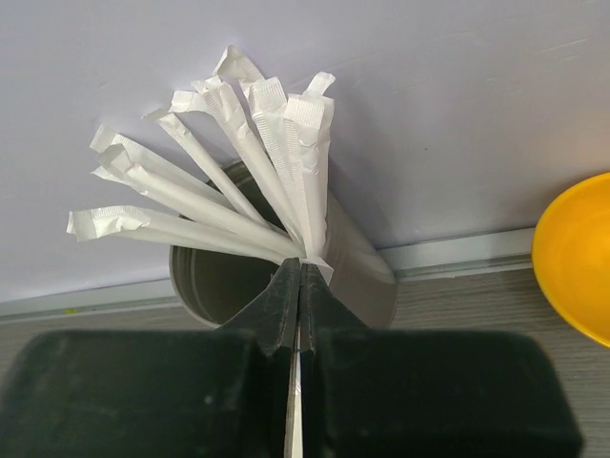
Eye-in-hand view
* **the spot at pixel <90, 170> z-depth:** 23.8cm
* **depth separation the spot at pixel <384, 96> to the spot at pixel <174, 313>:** 22.8cm
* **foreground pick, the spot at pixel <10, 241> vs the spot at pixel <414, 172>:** The spot at pixel <414, 172>
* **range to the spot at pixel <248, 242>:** 22.7cm
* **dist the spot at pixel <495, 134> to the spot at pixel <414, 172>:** 5.2cm
